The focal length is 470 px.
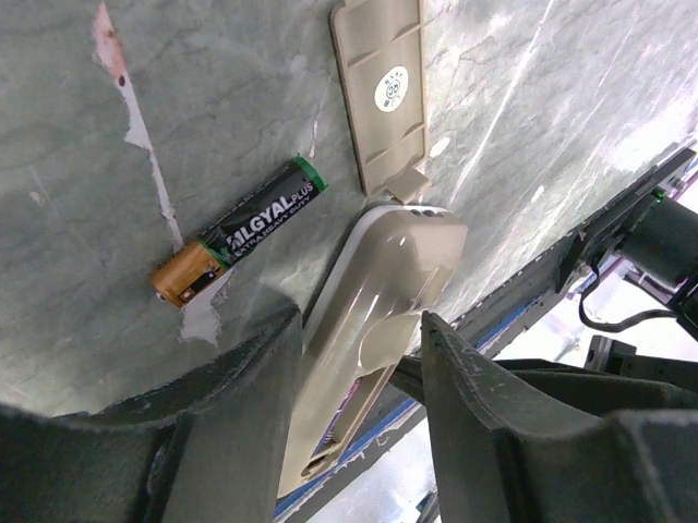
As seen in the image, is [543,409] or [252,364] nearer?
[543,409]

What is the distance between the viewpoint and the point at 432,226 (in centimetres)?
14.3

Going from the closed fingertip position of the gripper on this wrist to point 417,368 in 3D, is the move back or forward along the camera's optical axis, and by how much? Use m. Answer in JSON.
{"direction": "forward", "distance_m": 0.043}

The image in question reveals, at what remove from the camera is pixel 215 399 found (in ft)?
0.263

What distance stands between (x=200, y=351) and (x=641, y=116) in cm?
27.8

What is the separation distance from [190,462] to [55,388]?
0.059 m

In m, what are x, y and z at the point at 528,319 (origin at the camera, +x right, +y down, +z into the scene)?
(0.151, 0.049, 0.386)

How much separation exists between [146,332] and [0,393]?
2.9cm

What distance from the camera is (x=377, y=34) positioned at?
0.103 m

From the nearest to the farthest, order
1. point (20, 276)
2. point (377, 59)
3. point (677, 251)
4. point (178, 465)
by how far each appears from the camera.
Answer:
point (178, 465) < point (20, 276) < point (377, 59) < point (677, 251)

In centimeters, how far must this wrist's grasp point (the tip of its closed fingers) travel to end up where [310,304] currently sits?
1.7

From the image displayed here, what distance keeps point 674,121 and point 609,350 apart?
234 mm

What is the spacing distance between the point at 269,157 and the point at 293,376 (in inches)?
2.71

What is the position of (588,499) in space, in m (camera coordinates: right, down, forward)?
(0.021, 0.021, 0.039)

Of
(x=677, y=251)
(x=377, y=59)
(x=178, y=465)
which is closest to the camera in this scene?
(x=178, y=465)

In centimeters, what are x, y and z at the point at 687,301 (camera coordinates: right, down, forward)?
(26.6, 3.1, 35.0)

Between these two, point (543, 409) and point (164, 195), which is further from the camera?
point (164, 195)

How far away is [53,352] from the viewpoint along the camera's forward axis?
0.101 meters

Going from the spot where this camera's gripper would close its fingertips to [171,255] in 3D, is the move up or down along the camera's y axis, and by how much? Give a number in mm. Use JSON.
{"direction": "up", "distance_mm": 20}

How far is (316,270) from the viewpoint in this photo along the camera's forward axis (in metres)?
0.145

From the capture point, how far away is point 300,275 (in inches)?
5.55

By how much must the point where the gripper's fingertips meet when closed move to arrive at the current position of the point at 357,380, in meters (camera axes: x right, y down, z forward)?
(0.000, 0.024, 0.017)

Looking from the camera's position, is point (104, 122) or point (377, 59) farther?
point (377, 59)

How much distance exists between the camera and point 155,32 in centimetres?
7.5

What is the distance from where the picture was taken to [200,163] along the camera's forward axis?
9.6cm

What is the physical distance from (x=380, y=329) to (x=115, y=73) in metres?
0.103

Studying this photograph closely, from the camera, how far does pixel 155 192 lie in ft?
0.305
